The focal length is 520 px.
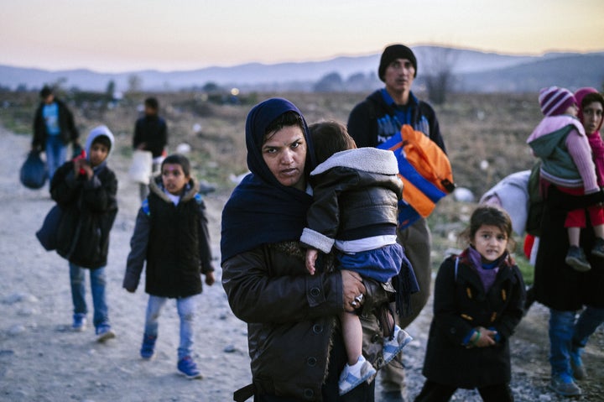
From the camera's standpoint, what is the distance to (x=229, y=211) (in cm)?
207

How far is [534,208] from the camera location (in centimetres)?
412

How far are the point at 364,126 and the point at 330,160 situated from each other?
1.84 m

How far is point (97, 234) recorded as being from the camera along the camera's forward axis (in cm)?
461

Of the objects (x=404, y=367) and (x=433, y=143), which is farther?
(x=404, y=367)

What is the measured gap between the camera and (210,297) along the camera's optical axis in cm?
598

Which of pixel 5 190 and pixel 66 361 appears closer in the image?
pixel 66 361

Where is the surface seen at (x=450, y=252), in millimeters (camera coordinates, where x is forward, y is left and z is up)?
(7293, -2102, -722)

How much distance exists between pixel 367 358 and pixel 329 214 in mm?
662

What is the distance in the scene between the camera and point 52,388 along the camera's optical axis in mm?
3814

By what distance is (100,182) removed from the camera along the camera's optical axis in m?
4.63

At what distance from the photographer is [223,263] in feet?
6.84

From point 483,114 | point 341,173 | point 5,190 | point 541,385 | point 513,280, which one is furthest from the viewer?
point 483,114

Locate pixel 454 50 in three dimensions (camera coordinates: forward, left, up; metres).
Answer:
(41.94, -12.36, 12.19)

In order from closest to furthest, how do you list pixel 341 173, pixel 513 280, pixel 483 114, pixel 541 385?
pixel 341 173
pixel 513 280
pixel 541 385
pixel 483 114

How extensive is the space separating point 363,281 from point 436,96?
3917cm

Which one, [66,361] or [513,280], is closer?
[513,280]

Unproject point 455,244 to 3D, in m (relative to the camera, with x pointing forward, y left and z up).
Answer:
(7.95, -2.37, -0.67)

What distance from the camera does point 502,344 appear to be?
3.18 meters

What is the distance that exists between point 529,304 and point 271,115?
3.65 m

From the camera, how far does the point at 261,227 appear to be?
6.58 ft

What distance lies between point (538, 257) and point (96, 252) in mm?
3715

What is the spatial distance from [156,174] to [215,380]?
5.79ft
